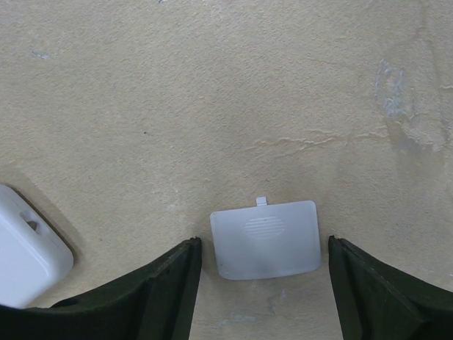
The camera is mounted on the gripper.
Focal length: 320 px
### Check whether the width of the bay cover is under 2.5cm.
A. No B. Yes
A

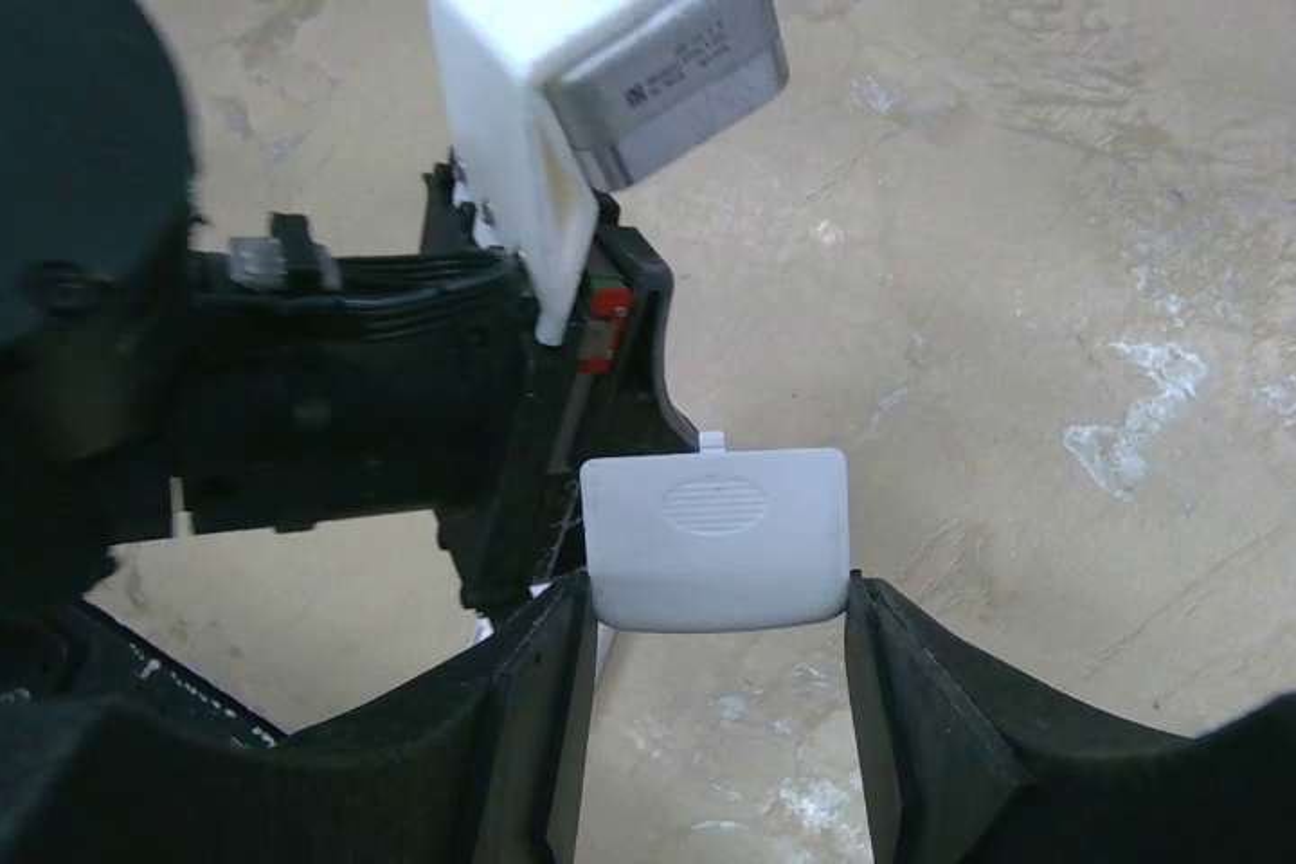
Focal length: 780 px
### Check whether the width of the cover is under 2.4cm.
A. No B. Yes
A

